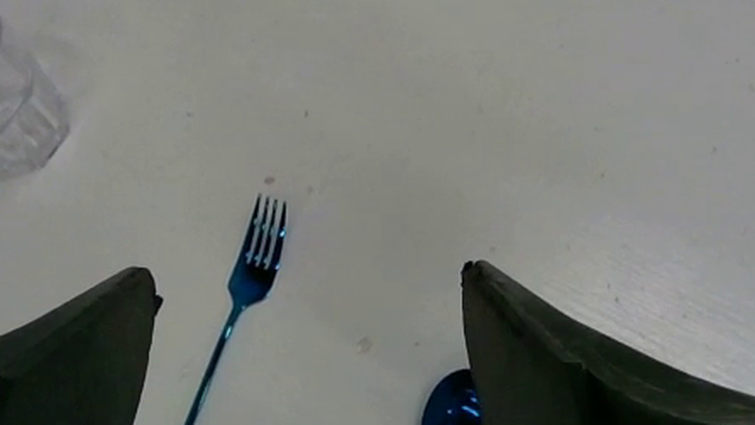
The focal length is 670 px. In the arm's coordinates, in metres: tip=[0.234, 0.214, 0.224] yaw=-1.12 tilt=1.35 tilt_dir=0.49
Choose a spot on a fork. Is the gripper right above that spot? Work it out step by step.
Fork: at (256, 266)
Where the gripper would land: (385, 415)
Error right in the picture ~ -0.067 m
Error up in the picture ~ 0.079 m
Picture right, in the arm's axes = (cos(yaw), sin(yaw)) = (cos(-1.12), sin(-1.12)) = (0.436, -0.900)
Picture up, in the arm's axes = (-sin(yaw), cos(yaw)) = (0.900, 0.436)
Move = error right * picture right + error up * picture up = -0.067 * (0.436, -0.900) + 0.079 * (0.900, 0.436) = (0.042, 0.095) m
Goal = tip + move = (0.234, 0.214) + (0.042, 0.095) = (0.276, 0.309) m
Length of the move = sqrt(0.042**2 + 0.095**2) = 0.104 m
Lined up (within 0.02 m)? 0.104 >= 0.02, so no
